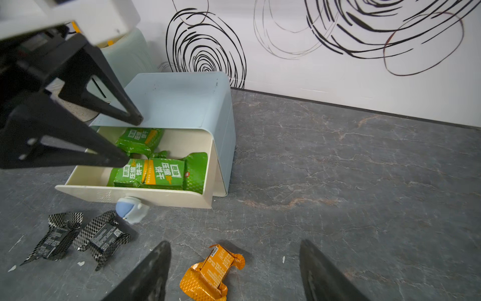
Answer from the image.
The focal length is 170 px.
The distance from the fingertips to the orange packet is 182 millimetres.
